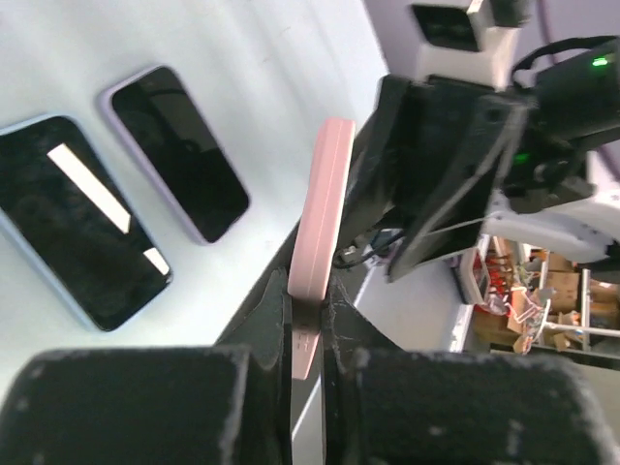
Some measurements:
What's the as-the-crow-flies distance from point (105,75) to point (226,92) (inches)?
Around 4.6 in.
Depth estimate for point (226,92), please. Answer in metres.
Around 0.373 m.
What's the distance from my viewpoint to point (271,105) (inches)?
Around 16.6 in.
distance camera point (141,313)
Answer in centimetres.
Around 30.3 cm.
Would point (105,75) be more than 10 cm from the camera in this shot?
Yep.
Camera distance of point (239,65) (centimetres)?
Around 38.7 cm.
